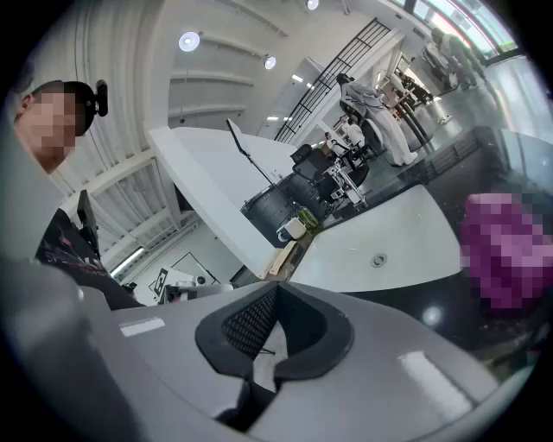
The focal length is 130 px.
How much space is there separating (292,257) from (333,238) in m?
0.186

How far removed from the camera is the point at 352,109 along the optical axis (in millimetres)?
1260

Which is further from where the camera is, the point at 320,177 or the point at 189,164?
the point at 320,177

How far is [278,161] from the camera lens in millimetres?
2769

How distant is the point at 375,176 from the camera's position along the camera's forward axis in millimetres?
1889

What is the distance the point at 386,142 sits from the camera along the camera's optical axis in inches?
51.76

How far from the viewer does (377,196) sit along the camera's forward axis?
391 mm

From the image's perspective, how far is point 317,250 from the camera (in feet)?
1.574

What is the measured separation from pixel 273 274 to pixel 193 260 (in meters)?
3.093

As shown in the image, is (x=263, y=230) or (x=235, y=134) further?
(x=263, y=230)

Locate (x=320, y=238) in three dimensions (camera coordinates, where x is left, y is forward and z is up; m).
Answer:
(-0.176, 0.530, -0.084)

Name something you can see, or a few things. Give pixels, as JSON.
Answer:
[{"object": "cloth", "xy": [505, 251]}]

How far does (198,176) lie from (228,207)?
1.364 feet

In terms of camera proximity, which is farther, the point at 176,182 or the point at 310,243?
the point at 176,182

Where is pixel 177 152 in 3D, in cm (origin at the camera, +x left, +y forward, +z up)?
(99.0, 101.3, 65.4)

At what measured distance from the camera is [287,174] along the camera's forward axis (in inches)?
99.67

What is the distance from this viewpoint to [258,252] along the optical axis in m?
1.069

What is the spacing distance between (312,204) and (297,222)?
146.2cm
